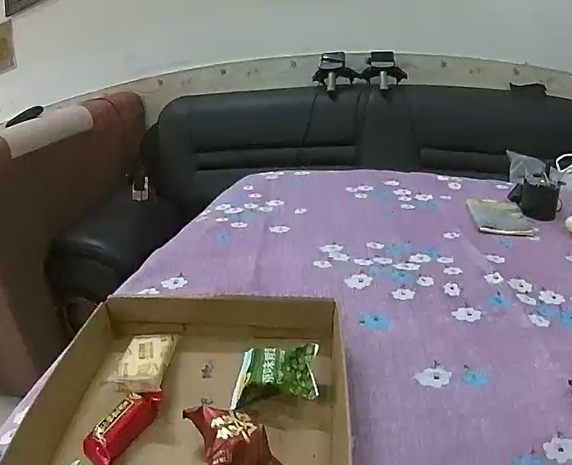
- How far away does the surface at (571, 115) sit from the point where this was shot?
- 140.8 centimeters.
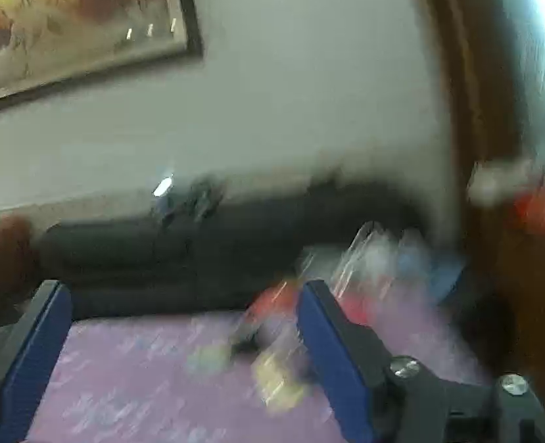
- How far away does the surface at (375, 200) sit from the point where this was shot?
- 175.0 centimeters.
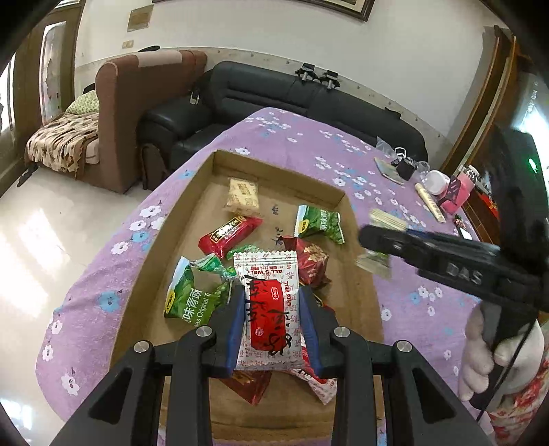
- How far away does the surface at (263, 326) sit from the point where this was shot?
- 10.7 centimeters.
